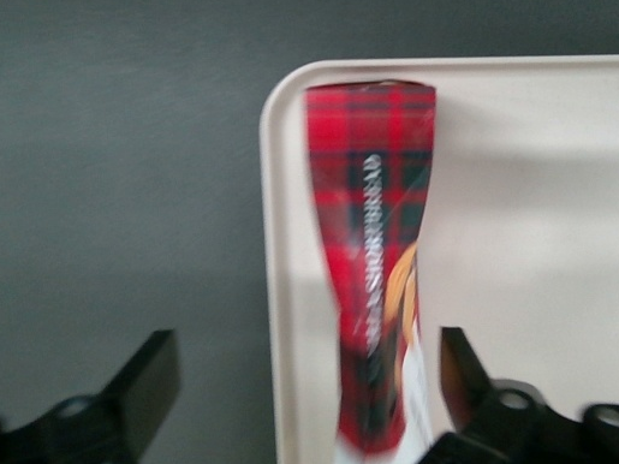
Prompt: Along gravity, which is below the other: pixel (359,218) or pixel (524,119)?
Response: Pixel (524,119)

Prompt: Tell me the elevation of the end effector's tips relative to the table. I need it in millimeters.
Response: 89 millimetres

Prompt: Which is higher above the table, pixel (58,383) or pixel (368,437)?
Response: Pixel (368,437)

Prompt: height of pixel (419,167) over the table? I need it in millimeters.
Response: 106 millimetres

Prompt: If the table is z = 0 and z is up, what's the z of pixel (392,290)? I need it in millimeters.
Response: 107 millimetres

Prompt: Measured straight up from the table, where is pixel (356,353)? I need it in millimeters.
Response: 107 millimetres

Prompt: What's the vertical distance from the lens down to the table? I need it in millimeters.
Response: 244 millimetres

